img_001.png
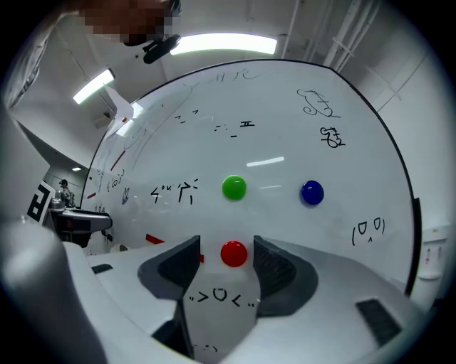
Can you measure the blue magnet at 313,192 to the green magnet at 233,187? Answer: About 9.4 centimeters
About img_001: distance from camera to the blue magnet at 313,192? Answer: About 10.6 centimeters
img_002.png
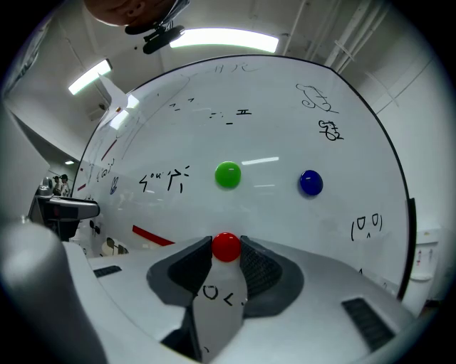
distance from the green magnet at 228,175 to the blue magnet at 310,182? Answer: About 9.2 centimeters
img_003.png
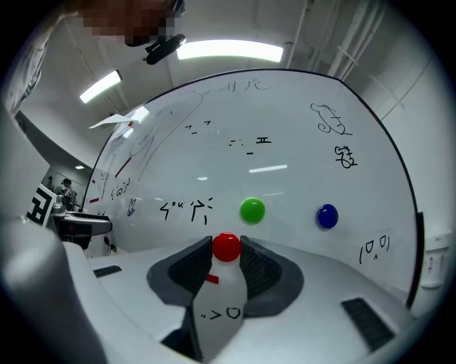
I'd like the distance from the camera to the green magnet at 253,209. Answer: About 12.1 centimeters
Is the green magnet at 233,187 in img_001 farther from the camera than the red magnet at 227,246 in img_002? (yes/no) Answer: Yes
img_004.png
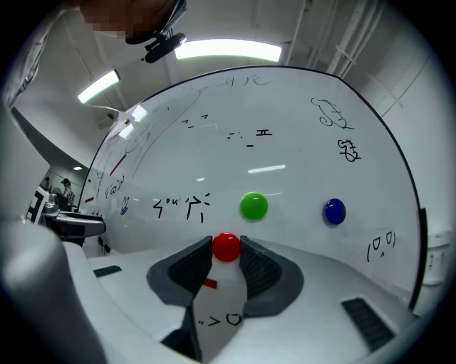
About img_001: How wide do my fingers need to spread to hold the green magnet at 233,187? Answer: About 2.8 centimeters
